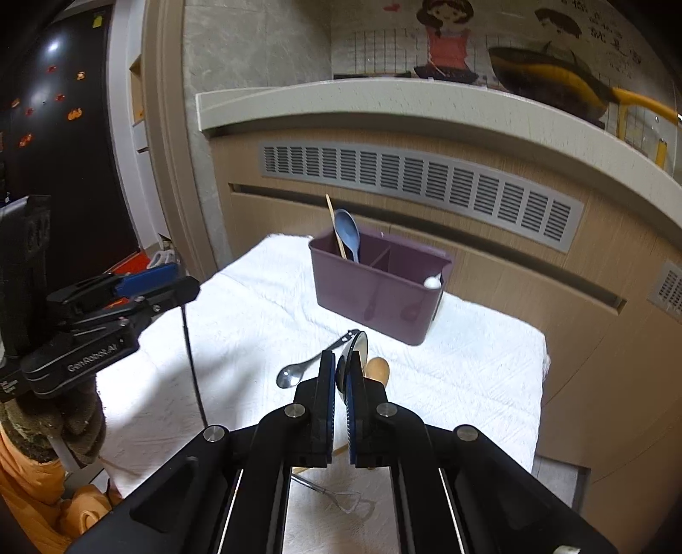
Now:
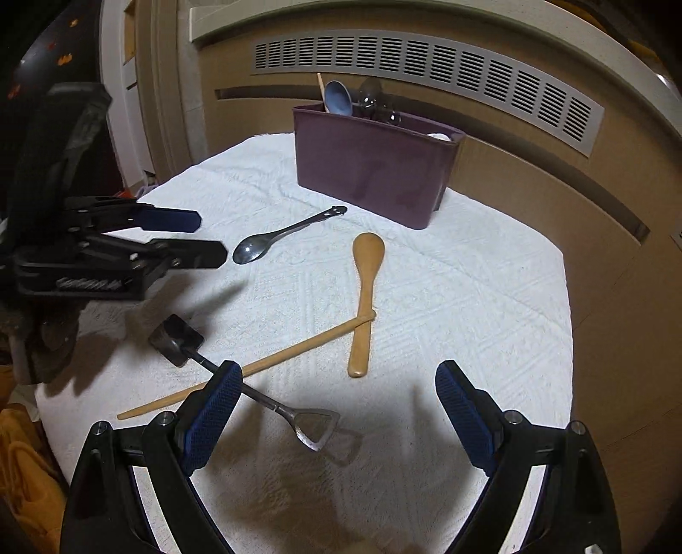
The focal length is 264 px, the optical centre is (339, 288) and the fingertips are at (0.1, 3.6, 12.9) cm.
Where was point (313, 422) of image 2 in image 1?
[345, 497]
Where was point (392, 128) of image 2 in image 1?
[392, 277]
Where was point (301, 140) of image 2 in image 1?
[319, 274]
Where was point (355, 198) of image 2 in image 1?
[365, 318]
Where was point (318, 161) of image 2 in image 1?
[333, 289]
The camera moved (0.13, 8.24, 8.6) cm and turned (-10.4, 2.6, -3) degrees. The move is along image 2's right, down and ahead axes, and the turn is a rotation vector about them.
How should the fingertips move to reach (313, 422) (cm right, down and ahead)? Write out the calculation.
In image 1: (345, 497)
Lens distortion: large, but it has little effect on this depth
Corrected for the turn = (345, 497) rotated by (10.4, -2.6, 3) degrees = (324, 428)
Disparity in x = 324 − 313 = 11 px
Pixels from centre = 324 − 339 = -15 px
Depth = (focal length × move right − pixels from centre × move ahead) / disparity = (264 × 0.13 − (-15) × 8.6) / 11 = (34.32 − (-129)) / 11 = 163.32 / 11 = 14.8 cm
Right of the camera ≈ -1.6 cm
Down from the camera ≈ 8.3 cm
From the fingertips = (right, down, depth) − fingertips = (-1.6, 8.3, 14.8) − (0.1, 3.6, 12.9) = (-1.7, 4.7, 1.9) cm
Between the fingers? no
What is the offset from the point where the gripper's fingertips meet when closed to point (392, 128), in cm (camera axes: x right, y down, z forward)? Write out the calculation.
In image 1: (392, 277)
Lens distortion: too large to triangulate
Estimated depth ≈ 20.0 cm
Right of the camera ≈ 4.7 cm
Down from the camera ≈ -14.3 cm
From the fingertips = (right, down, depth) − fingertips = (4.7, -14.3, 20.0) − (0.1, 3.6, 12.9) = (4.6, -17.9, 7.1) cm
Between the fingers? no
